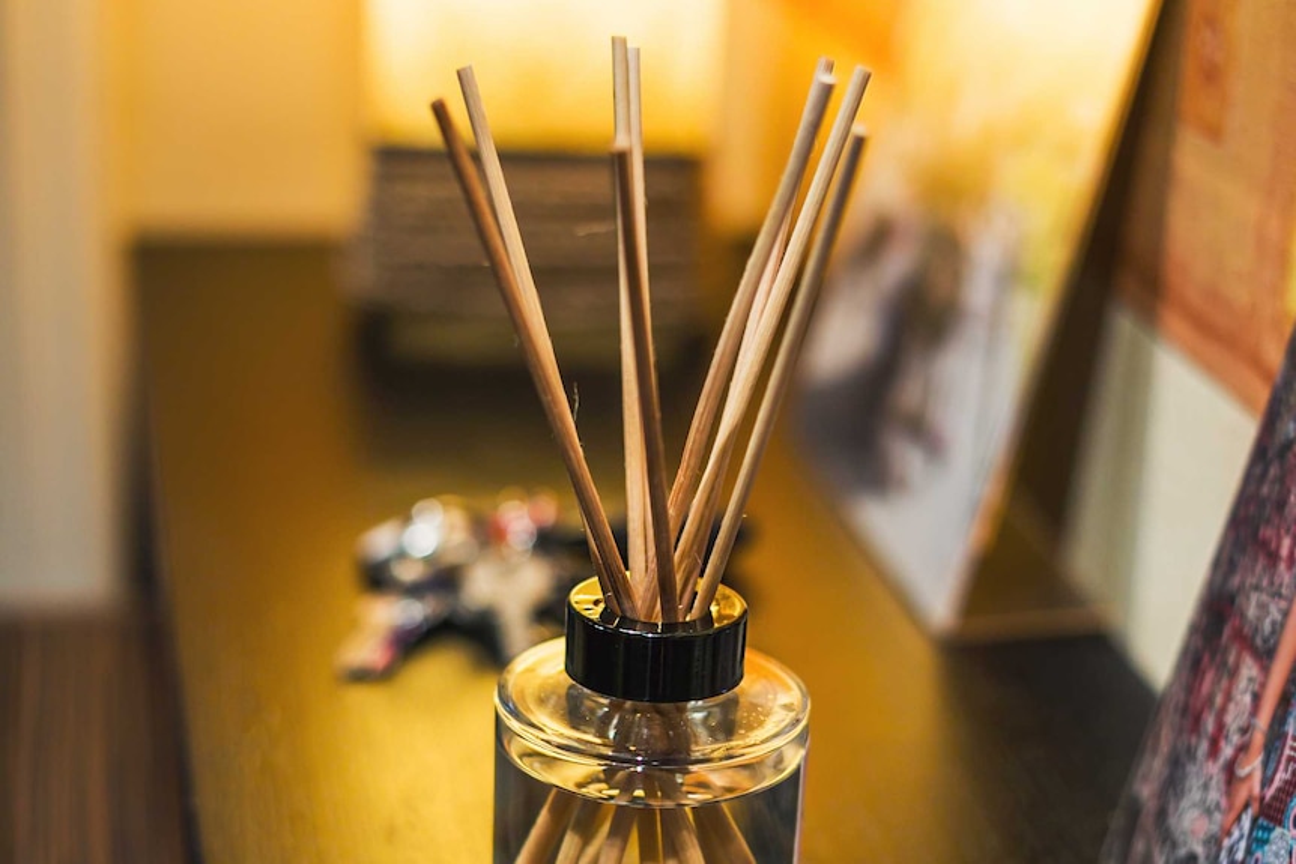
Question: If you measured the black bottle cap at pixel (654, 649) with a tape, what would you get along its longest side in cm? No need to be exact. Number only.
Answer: 3

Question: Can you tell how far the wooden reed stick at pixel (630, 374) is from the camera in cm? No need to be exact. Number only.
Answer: 43

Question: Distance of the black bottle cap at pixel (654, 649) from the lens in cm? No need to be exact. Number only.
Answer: 42

